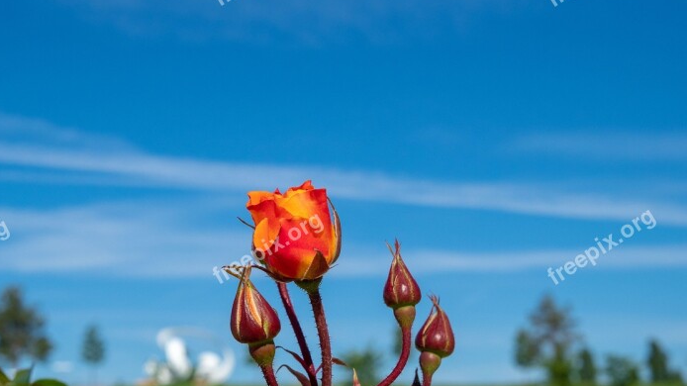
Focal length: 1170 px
[INFO] camera range to the spot at 317,210: 0.447 metres
[INFO] measured depth of the red flower bud located at 252,315: 0.442 metres
[INFO] the spot at 275,234 depth from viewpoint: 0.447 metres
